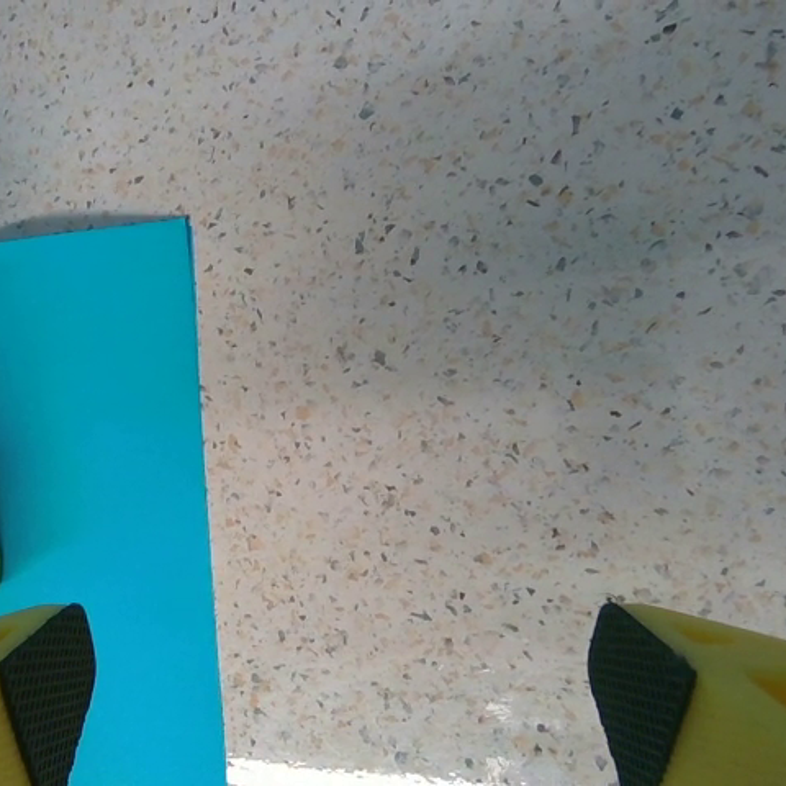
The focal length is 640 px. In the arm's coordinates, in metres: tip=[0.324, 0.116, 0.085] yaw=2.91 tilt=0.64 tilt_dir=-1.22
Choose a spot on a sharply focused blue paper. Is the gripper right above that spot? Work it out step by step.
Sharply focused blue paper: pixel (79, 474)
Going straight down, the gripper lands at: (454, 552)
Gap right in the picture ≈ -0.123 m
Gap up in the picture ≈ 0.019 m
Picture right, in the arm's axes = (cos(yaw), sin(yaw)) = (cos(2.91), sin(2.91)) = (-0.973, 0.230)
Picture up, in the arm's axes = (-sin(yaw), cos(yaw)) = (-0.230, -0.973)
Move = gap right · picture right + gap up · picture up = -0.123 · (-0.973, 0.230) + 0.019 · (-0.230, -0.973) = (0.115, -0.047) m
New position = tip + move = (0.324, 0.116) + (0.115, -0.047) = (0.439, 0.069) m
Distance to move = √(0.115² + (-0.047)²) = 0.124 m
Lined up (within 0.02 m)? 0.124 ≥ 0.02, so no
